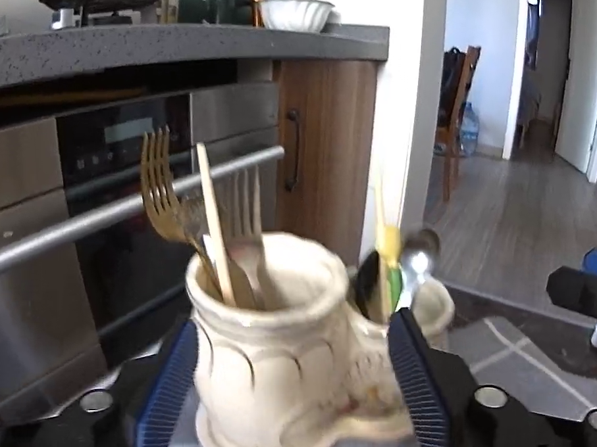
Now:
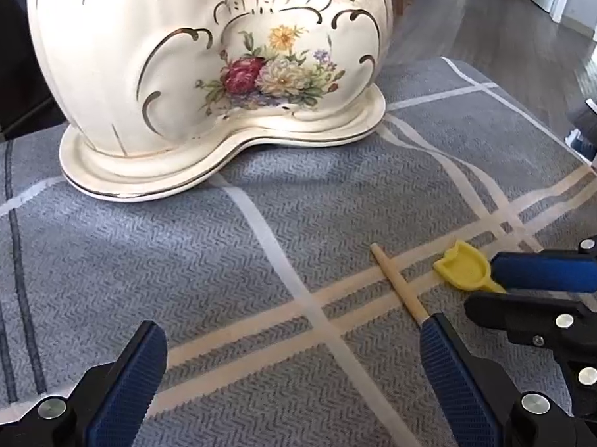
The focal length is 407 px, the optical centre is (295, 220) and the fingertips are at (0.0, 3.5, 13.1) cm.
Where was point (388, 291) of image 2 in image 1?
out of view
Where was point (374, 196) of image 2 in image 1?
out of view
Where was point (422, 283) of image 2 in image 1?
out of view
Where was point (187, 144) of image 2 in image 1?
[300, 444]
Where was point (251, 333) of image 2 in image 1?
out of view
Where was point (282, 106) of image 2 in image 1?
[364, 416]
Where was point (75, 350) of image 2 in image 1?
out of view
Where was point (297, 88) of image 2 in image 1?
[378, 412]
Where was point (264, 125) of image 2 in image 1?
[350, 425]
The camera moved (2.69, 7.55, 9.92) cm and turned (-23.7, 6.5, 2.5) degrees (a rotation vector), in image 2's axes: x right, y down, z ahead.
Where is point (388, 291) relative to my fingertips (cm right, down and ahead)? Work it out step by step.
In image 1: out of view, so can't triangulate
Depth ≈ 17.1 cm
Right of the camera ≈ 4.1 cm
Down from the camera ≈ 3.1 cm
From the fingertips = (right, down, depth) − fingertips = (4.1, 3.1, 17.1) − (0.0, 3.5, 13.1) = (4.1, -0.4, 4.0) cm
Between the fingers? no
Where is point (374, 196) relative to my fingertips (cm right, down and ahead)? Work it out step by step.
In image 1: out of view, so can't triangulate
Depth ≈ 20.6 cm
Right of the camera = (x − centre x) × depth ÷ focal length = (374 − 295) × 20.6 ÷ 407 = 4.0 cm
Down from the camera = (y − centre y) × depth ÷ focal length = (196 − 220) × 20.6 ÷ 407 = -1.2 cm
From the fingertips = (right, down, depth) − fingertips = (4.0, -1.2, 20.6) − (0.0, 3.5, 13.1) = (4.0, -4.7, 7.5) cm
Between the fingers? no
